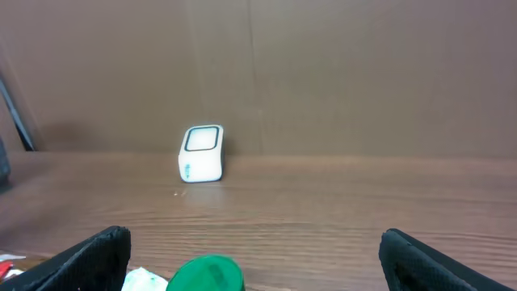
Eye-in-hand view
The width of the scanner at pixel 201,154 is 3.7 inches.
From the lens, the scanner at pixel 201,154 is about 21.5 inches away.
